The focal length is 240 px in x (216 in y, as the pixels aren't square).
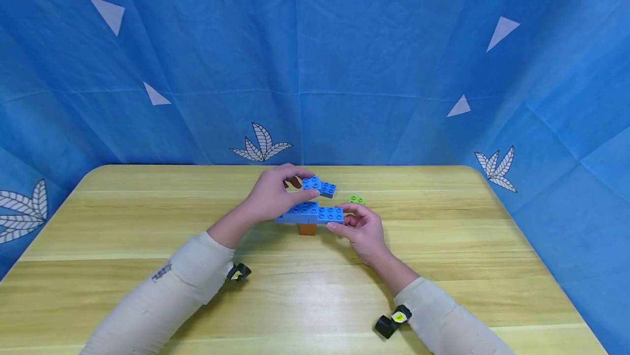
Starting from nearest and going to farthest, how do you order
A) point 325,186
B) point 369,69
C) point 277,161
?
point 369,69 → point 325,186 → point 277,161

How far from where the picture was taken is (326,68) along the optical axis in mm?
435

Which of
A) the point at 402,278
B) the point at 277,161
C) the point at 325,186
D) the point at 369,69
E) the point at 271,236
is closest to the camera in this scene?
the point at 402,278

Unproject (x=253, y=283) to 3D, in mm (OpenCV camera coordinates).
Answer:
(-106, 209, 426)

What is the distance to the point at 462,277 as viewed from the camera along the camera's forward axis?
453 mm

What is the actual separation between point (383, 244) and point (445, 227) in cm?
18.8

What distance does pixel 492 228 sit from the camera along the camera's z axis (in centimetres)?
52.8

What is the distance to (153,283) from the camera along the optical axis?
30.2cm

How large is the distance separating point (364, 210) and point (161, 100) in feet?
1.532

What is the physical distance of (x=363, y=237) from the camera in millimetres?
417

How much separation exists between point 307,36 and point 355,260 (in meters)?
0.452

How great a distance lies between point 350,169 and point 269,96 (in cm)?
31.2

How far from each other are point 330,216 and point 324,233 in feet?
0.257

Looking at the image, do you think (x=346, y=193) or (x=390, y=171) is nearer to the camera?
(x=346, y=193)

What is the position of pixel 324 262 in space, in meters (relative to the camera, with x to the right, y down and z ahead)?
(0.021, 0.182, 0.460)

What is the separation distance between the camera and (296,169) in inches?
16.12

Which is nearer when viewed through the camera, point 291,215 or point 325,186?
point 291,215

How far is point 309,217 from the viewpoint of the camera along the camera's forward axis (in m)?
0.439

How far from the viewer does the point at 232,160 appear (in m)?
0.616

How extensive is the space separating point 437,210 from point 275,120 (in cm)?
43.4

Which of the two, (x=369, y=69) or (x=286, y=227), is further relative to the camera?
(x=286, y=227)

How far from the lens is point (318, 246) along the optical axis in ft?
1.596

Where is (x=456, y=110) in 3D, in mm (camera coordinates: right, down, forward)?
(297, -154, 494)
